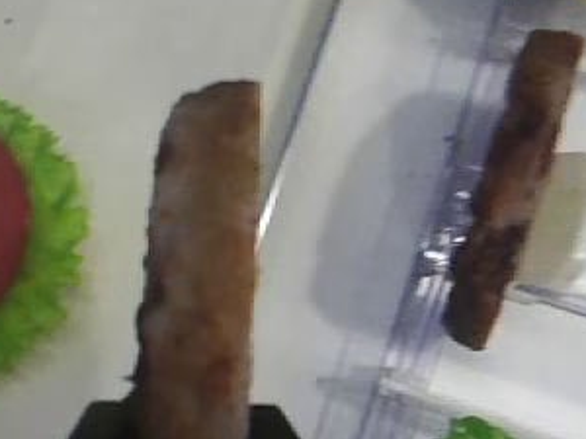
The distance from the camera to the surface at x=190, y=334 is 107 mm.
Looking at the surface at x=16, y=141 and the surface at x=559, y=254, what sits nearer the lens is the surface at x=559, y=254.
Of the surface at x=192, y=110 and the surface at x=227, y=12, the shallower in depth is the surface at x=192, y=110.
